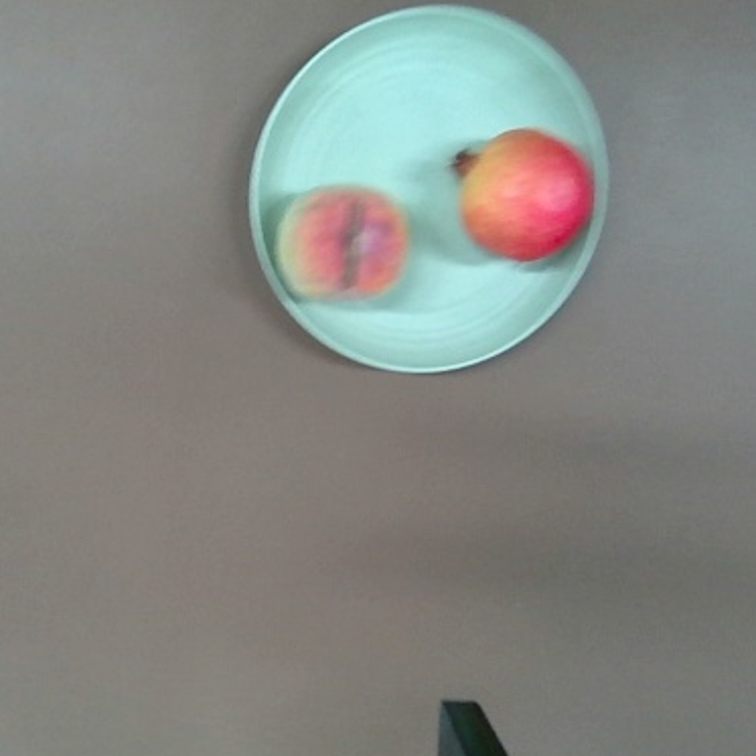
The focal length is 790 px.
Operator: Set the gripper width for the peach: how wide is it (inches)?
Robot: 2.9 inches
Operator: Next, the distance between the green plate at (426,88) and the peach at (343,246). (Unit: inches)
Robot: 5.9 inches
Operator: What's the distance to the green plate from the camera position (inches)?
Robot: 19.8 inches
